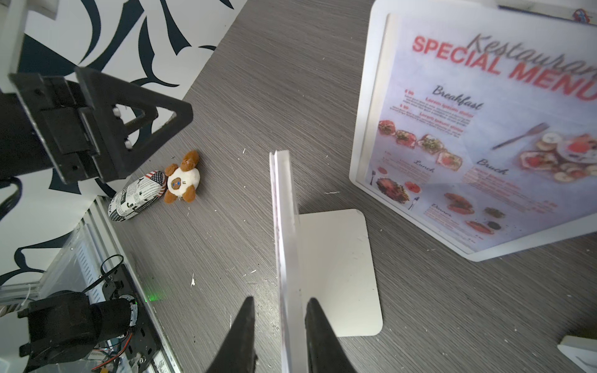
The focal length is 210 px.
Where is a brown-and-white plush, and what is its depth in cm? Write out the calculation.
Location: (183, 176)
Edge pixels: (167, 176), (200, 177)
Span in pixels = √((200 − 167)² + (177 − 176)²) = 33 px
True span ≈ 6.8 cm
Depth = focal length × true span ÷ span in pixels = 210 × 6.8 ÷ 33 = 43.3 cm
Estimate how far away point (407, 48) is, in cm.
12.6
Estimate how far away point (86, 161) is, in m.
0.15
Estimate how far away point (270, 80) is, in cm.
42.6
